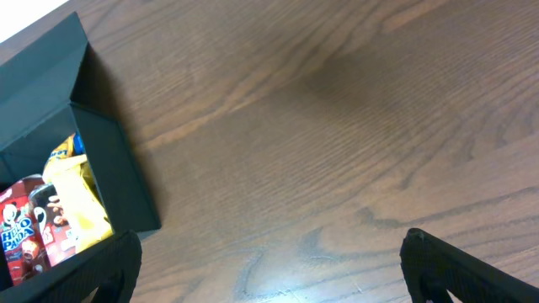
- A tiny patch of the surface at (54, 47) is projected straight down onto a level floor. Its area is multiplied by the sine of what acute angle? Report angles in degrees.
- 89 deg
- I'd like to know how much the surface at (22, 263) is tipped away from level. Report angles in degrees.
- 13 deg
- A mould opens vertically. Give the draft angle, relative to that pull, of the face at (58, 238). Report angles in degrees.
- 89 deg
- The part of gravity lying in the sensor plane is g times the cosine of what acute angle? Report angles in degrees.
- 73 deg
